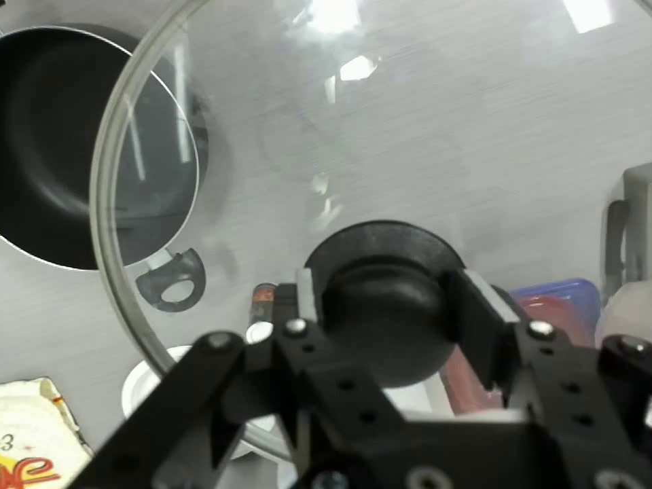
### which one is more distant the surface at (x=410, y=374) or the surface at (x=586, y=187)
[1] the surface at (x=410, y=374) [2] the surface at (x=586, y=187)
2

### which one is more distant the surface at (x=537, y=454) or the surface at (x=85, y=258)
[1] the surface at (x=85, y=258) [2] the surface at (x=537, y=454)
1

### which one is more distant the surface at (x=506, y=228) or the surface at (x=503, y=353)
[1] the surface at (x=506, y=228) [2] the surface at (x=503, y=353)
1

